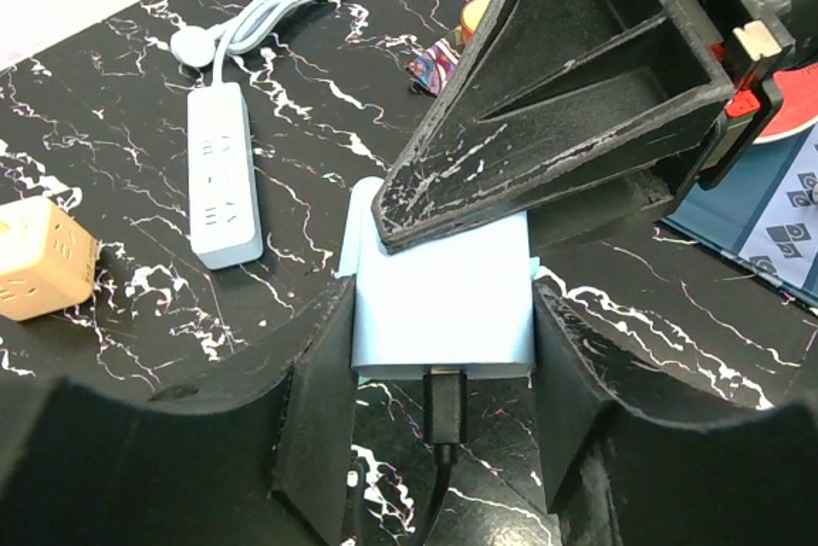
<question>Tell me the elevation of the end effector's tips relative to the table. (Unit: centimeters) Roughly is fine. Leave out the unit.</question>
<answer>21</answer>
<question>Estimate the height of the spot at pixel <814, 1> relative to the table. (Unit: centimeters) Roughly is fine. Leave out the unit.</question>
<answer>26</answer>
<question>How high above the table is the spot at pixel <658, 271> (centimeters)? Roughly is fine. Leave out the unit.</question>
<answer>0</answer>
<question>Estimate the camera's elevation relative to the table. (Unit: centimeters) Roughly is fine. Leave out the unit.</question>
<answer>34</answer>
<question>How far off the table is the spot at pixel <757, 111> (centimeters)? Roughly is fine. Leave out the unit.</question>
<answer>25</answer>
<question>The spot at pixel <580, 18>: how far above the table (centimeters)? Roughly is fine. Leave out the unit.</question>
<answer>26</answer>
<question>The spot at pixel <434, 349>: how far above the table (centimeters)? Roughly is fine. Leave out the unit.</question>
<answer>23</answer>
